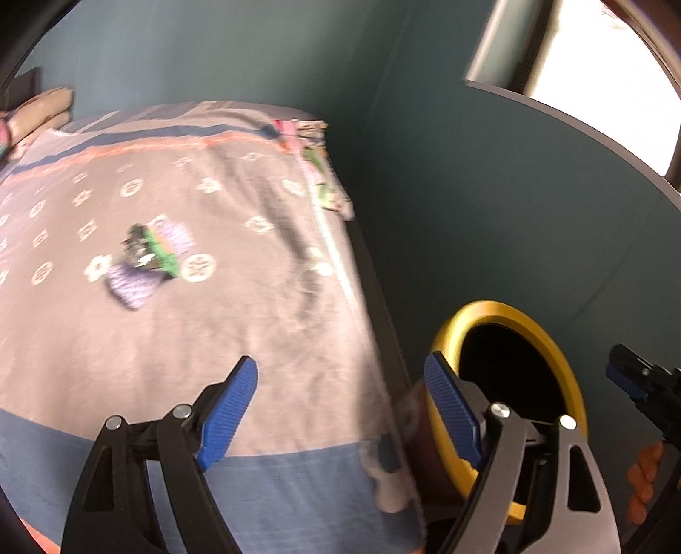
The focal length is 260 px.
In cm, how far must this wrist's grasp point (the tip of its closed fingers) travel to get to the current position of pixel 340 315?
16.5

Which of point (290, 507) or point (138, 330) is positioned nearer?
point (290, 507)

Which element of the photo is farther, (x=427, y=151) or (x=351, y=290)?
(x=427, y=151)

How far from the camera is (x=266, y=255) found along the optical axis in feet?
1.103

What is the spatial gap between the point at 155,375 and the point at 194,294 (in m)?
0.106

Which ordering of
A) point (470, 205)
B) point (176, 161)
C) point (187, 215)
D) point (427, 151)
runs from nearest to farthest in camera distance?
point (187, 215) < point (176, 161) < point (470, 205) < point (427, 151)

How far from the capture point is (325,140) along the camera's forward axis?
142.5 cm

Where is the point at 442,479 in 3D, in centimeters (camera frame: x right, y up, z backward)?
(9.0, -16.7, -17.2)

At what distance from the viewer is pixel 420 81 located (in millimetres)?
804

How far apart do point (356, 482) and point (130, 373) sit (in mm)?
232

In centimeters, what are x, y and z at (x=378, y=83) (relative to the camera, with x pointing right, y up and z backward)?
(22.5, 120.0, -116.6)

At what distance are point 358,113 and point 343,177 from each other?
451 millimetres

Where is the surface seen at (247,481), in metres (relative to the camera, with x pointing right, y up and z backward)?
(-0.072, -0.151, -0.155)

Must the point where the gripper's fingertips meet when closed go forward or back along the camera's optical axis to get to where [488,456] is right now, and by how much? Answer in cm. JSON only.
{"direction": "back", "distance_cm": 7.6}

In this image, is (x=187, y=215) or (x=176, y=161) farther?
(x=176, y=161)

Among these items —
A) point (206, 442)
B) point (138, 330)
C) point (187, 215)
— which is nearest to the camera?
point (206, 442)

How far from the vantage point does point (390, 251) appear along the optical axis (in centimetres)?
104.0

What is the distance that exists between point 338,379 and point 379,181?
3.688 feet

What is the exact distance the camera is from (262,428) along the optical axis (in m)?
0.191

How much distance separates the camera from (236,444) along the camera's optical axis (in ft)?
0.573

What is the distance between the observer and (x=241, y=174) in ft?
1.394

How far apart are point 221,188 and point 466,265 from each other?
1.941 feet

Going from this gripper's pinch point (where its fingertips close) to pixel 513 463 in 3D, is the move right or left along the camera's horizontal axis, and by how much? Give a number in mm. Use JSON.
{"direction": "right", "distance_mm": 47}

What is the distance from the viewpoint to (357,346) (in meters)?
0.283

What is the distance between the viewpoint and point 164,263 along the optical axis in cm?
22.1

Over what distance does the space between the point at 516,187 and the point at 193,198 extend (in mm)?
647

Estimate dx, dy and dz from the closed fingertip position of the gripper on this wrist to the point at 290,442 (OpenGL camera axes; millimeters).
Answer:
(-41, -92, -58)
